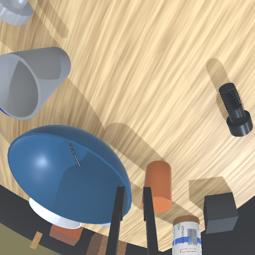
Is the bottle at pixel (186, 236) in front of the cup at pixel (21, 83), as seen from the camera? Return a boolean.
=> False
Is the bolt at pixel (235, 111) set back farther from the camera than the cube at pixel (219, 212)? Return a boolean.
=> False
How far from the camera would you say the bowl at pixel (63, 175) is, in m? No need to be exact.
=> 0.30
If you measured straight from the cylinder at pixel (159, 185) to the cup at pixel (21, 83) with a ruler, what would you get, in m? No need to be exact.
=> 0.21
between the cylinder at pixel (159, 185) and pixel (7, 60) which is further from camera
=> cylinder at pixel (159, 185)
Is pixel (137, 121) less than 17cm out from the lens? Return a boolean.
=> False
